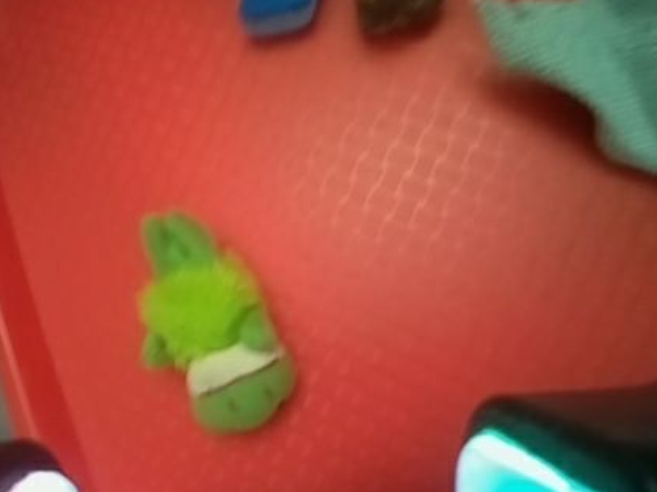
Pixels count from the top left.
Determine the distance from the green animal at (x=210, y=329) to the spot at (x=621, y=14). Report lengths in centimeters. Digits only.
14.4
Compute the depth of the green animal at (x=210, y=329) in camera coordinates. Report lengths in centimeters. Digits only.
15.7
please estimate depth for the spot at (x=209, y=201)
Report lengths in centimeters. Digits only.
19.1
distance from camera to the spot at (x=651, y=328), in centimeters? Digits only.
16.4
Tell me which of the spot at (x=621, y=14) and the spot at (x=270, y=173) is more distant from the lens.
spot at (x=270, y=173)
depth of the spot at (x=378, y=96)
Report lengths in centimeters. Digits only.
18.6
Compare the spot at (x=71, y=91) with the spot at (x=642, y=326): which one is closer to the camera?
spot at (x=642, y=326)
